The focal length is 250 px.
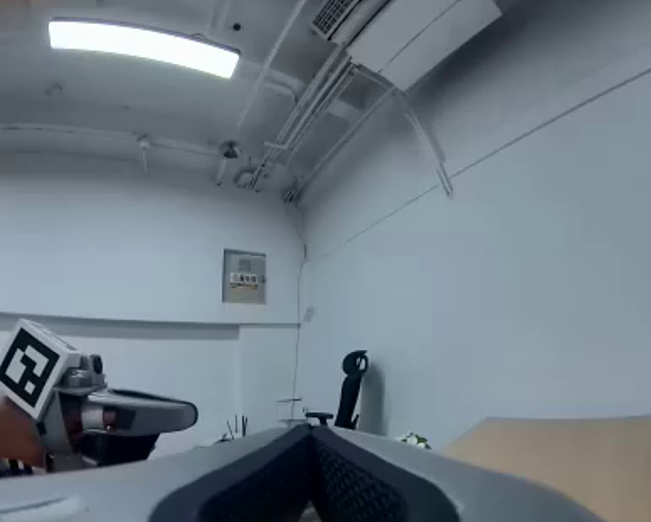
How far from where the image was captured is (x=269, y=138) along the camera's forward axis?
98.18 inches

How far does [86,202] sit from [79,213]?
0.381 feet

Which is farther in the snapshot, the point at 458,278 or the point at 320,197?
the point at 320,197

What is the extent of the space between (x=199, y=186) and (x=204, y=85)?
39.31 inches

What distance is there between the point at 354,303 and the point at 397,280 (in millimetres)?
473

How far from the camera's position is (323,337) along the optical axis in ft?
7.558

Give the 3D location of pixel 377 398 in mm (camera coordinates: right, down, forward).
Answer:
(391, 976, 1651)

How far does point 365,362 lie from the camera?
1630 millimetres

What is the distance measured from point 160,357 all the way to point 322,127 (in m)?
2.533

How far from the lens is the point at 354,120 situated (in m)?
2.233

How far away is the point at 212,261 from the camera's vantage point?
2296mm

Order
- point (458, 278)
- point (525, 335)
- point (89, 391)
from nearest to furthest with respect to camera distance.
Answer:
point (89, 391), point (525, 335), point (458, 278)

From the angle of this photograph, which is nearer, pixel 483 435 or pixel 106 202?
pixel 483 435

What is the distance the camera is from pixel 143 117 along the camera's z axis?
1.865 metres

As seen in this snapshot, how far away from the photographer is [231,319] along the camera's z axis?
7.240ft

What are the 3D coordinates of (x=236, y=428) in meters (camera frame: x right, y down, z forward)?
(-0.801, 1.480, 1.883)

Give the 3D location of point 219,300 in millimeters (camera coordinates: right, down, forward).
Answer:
(-975, 344, 2207)

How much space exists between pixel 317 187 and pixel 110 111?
2.116 meters

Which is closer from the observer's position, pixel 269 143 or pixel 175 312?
pixel 175 312

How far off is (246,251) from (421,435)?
2190mm

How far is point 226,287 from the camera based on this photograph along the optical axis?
2287mm

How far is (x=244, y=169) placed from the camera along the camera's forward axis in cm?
258.0

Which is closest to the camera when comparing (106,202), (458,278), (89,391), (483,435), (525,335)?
(89,391)
